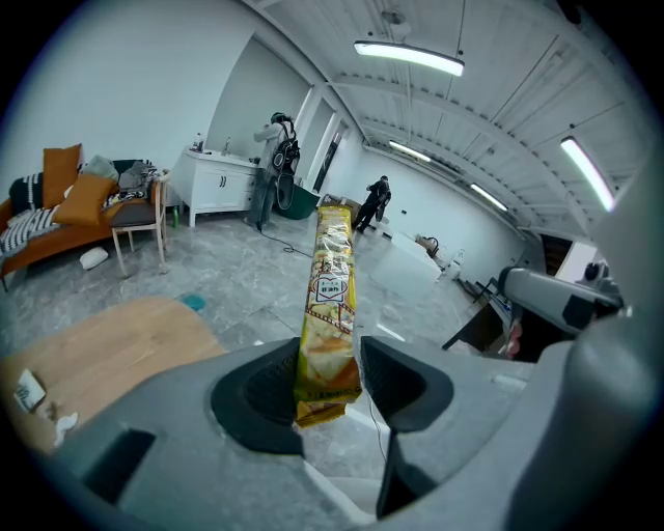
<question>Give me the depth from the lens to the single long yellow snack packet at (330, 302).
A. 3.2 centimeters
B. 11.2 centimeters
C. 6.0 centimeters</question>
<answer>B. 11.2 centimeters</answer>
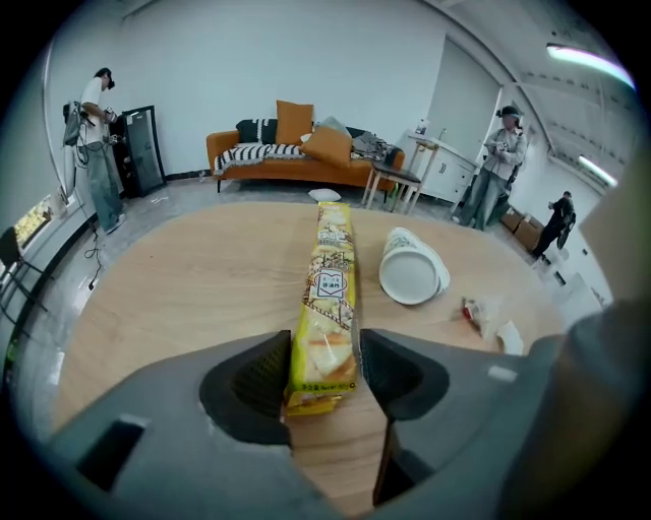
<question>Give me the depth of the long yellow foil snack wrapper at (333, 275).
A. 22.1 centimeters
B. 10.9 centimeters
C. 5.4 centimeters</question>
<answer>B. 10.9 centimeters</answer>
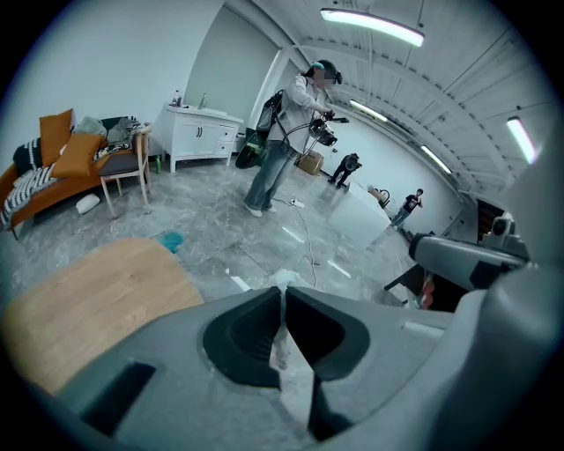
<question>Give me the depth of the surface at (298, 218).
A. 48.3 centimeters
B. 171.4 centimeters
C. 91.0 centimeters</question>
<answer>B. 171.4 centimeters</answer>
